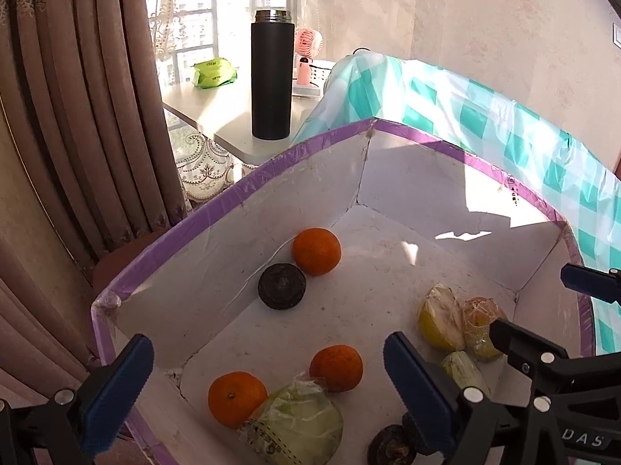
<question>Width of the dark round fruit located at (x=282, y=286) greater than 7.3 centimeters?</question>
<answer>No</answer>
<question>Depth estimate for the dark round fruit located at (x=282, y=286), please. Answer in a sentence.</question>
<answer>It's roughly 23.7 centimeters from the lens.</answer>
